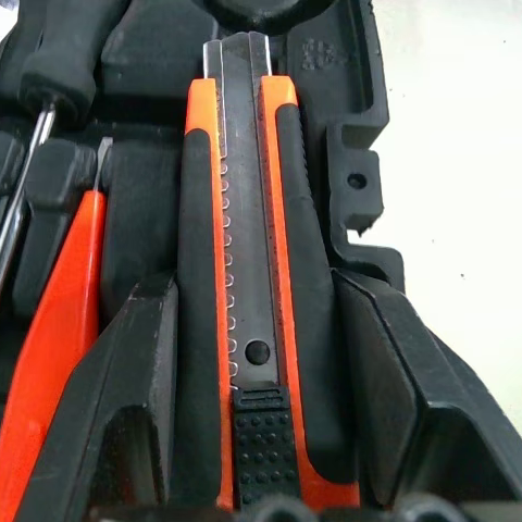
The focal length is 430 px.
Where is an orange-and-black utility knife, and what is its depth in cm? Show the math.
Pixel: (244, 325)
Opposite edges: (178, 284), (327, 265)
Span in the image = sqrt((327 - 178)**2 + (284 - 265)**2) = 150 px
Physical span ~ 3.1 cm
Depth = focal length * physical span / span in the image = 430 * 3.1 / 150 = 8.9 cm
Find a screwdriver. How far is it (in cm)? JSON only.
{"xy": [58, 84], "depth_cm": 11.9}
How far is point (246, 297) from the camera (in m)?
0.09
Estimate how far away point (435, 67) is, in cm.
15.5
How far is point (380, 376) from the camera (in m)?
0.07
